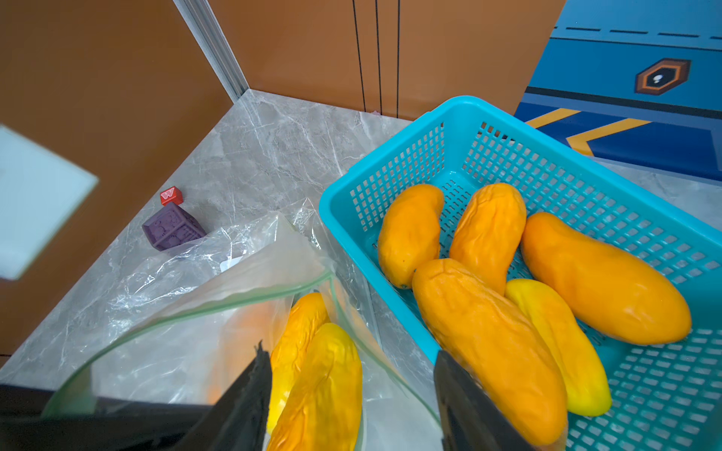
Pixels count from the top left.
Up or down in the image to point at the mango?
Down.

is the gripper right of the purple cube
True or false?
True.

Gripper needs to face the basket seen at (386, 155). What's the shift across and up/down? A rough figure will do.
Right 4 cm, up 1 cm.

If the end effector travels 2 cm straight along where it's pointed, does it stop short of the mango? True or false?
True.

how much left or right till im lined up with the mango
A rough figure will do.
Left 2 cm.

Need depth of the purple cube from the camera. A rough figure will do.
38 cm.

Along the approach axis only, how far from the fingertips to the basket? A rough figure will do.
25 cm.

